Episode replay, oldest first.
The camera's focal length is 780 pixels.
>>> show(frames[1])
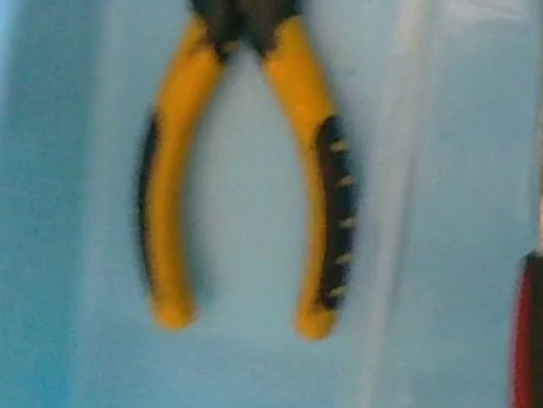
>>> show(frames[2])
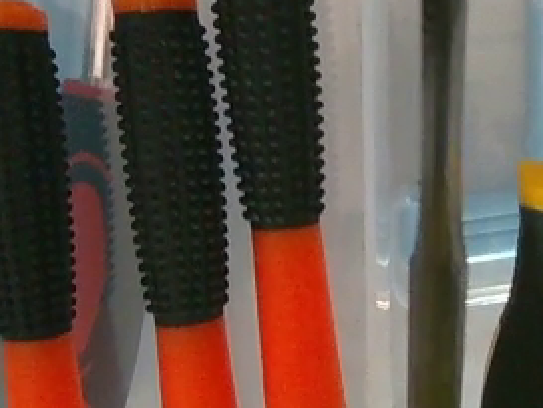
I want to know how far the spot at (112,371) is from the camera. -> 149 mm
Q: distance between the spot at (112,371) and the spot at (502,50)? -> 129 mm
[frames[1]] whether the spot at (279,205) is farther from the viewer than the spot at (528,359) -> Yep
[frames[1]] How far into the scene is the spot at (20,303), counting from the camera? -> 206 mm
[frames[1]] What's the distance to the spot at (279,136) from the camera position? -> 215 mm
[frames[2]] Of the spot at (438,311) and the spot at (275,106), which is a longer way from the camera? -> The spot at (275,106)
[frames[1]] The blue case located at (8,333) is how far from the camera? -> 203 mm
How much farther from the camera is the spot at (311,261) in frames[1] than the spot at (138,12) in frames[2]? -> 102 mm
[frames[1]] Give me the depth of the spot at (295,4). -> 203 mm
